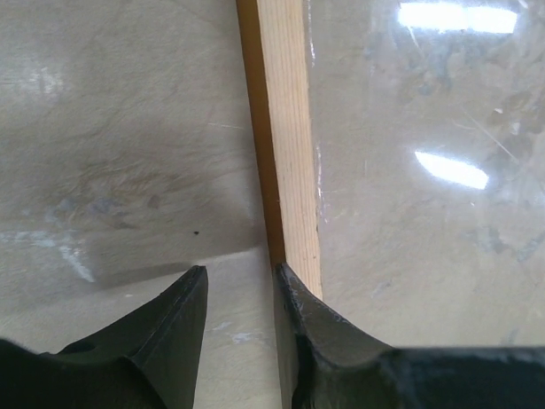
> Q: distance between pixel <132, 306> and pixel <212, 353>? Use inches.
1.8
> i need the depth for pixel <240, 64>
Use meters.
0.135
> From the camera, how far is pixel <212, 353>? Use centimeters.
17.4
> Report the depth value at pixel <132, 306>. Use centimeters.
15.1
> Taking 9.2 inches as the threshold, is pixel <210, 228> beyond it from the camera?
no
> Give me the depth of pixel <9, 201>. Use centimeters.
12.2
